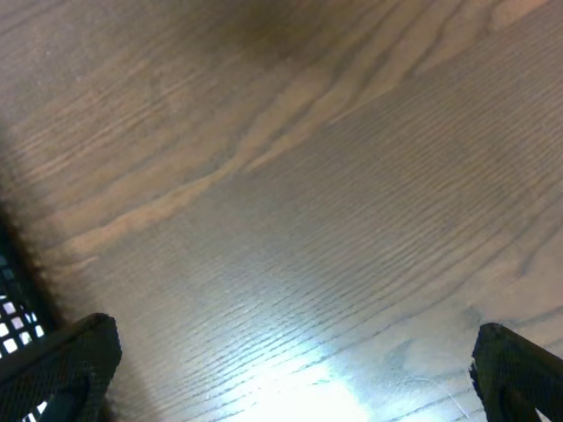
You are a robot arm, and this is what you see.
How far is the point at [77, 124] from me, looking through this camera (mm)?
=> about 311 mm
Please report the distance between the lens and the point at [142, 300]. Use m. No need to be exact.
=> about 0.31 m
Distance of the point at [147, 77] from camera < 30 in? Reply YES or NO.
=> YES
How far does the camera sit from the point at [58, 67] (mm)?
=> about 310 mm
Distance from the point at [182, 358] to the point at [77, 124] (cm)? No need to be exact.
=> about 21 cm
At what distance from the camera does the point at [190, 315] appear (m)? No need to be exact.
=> about 0.31 m
